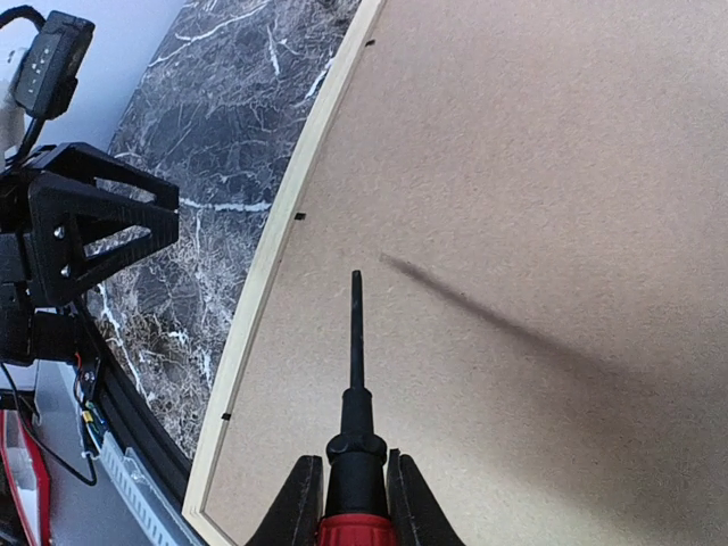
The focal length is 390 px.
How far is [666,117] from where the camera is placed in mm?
125

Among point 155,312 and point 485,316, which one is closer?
point 485,316

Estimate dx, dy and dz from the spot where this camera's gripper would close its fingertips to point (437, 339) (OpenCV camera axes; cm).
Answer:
(3.7, -2.3, 7.4)

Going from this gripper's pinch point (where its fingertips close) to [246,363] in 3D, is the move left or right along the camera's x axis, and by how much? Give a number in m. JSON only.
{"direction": "left", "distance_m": 0.065}

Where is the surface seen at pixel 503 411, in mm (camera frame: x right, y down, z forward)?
(62, 57, 146)

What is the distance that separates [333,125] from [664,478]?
0.809 ft

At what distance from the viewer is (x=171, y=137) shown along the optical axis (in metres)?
0.381

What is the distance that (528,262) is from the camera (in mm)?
153

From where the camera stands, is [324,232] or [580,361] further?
[324,232]

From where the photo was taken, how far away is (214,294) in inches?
11.19

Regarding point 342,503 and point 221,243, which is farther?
point 221,243

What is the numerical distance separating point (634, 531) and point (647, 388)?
2.38 inches

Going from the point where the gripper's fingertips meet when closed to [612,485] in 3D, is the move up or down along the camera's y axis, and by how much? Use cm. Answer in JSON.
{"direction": "down", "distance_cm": 3.1}

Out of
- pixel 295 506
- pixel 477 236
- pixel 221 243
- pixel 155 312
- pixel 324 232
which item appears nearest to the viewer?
pixel 295 506

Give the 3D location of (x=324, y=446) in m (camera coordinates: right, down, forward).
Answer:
(-0.014, 0.089, 0.186)

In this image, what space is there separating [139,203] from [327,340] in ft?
0.388

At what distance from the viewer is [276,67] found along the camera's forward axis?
0.994ft

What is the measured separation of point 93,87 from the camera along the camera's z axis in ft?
1.550

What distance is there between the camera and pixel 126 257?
0.175 metres

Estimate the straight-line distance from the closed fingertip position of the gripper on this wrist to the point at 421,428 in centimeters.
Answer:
7.7

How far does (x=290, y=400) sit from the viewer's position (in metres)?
0.203

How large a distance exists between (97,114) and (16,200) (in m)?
0.478

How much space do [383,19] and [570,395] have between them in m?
0.245

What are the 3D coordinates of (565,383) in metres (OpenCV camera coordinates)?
(0.084, 0.044, 0.135)

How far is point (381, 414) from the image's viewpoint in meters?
0.174

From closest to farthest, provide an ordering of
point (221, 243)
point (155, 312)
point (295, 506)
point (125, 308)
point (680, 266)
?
point (295, 506)
point (680, 266)
point (221, 243)
point (155, 312)
point (125, 308)

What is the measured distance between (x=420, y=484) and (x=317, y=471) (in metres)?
0.023
